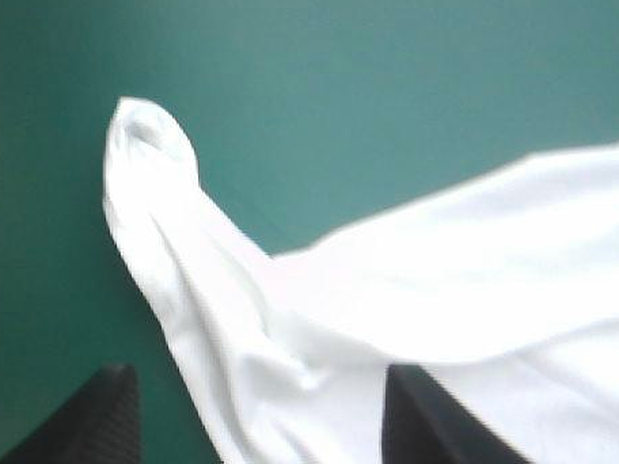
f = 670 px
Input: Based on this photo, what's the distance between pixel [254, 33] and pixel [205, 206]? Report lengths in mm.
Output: 106 millimetres
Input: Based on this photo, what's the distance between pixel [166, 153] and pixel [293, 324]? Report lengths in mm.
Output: 115 millimetres
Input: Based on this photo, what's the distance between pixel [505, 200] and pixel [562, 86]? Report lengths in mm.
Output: 75 millimetres
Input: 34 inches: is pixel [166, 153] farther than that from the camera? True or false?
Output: False
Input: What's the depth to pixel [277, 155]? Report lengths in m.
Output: 0.368 metres
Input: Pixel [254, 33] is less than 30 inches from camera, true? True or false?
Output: True
